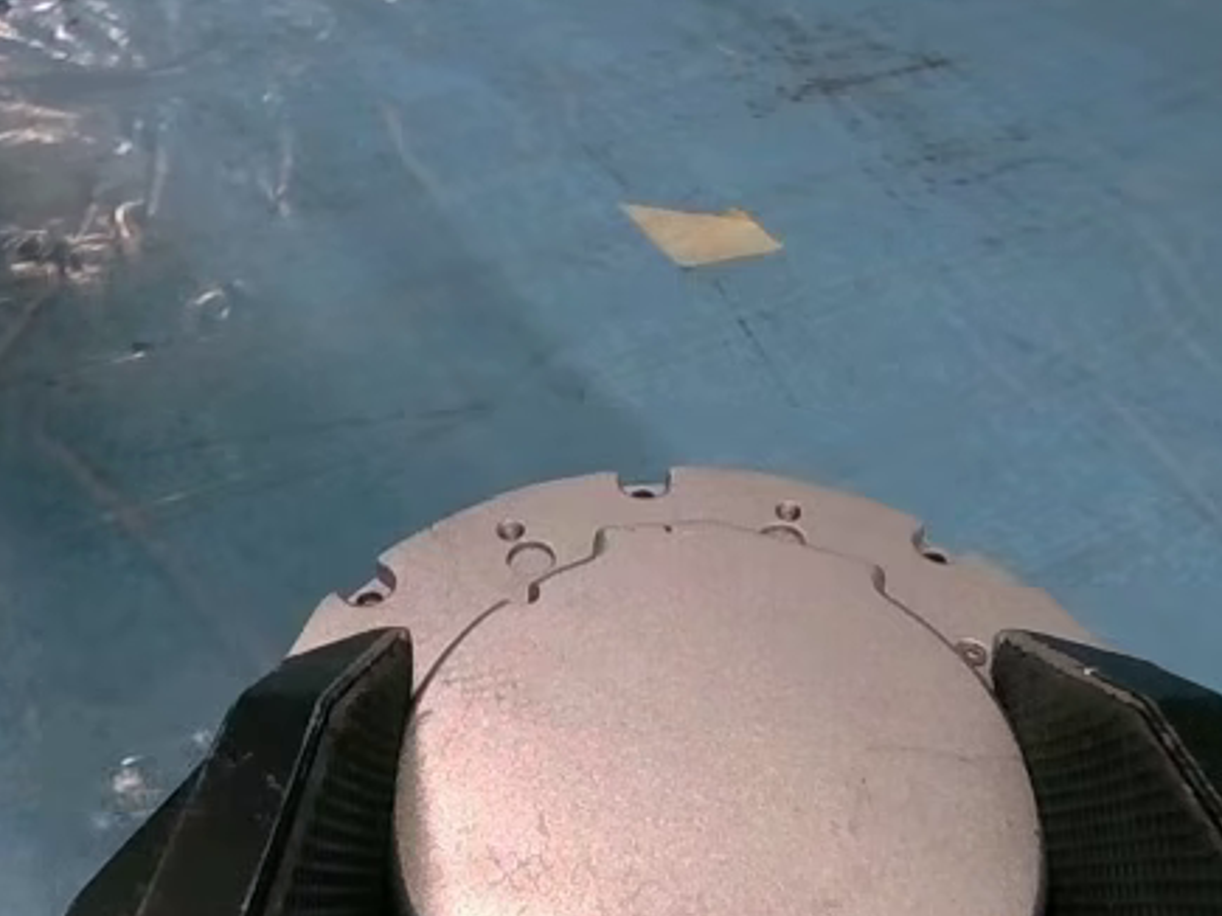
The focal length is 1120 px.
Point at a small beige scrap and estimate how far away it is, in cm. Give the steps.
Location: (698, 240)
Opposite edges: (646, 235), (775, 239)
Apparent span = √((775 − 646)² + (239 − 235)²) = 129 px
Real span ≈ 2.8 cm
Distance from the camera = focal length × real span ÷ apparent span = 1120 × 2.8 ÷ 129 = 24.3 cm
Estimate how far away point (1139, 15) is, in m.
0.341
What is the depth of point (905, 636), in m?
0.103
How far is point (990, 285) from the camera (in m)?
0.230
